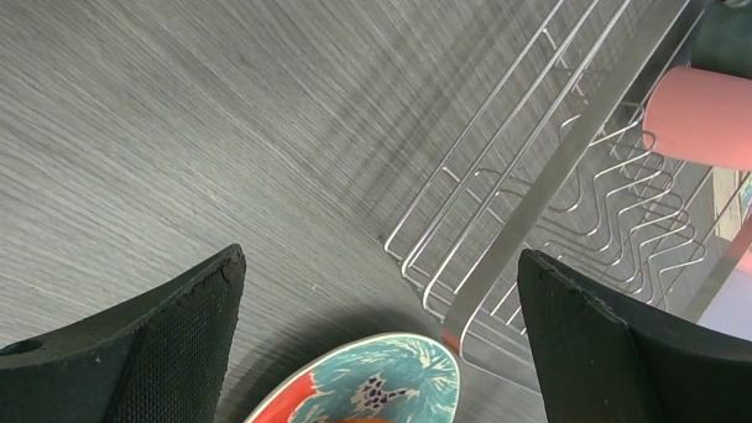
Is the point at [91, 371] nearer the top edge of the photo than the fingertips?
no
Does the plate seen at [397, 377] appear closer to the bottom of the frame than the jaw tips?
yes
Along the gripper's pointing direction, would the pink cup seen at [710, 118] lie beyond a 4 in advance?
yes
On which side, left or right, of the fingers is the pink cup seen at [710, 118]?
right
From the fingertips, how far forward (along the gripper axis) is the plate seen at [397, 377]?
5 cm
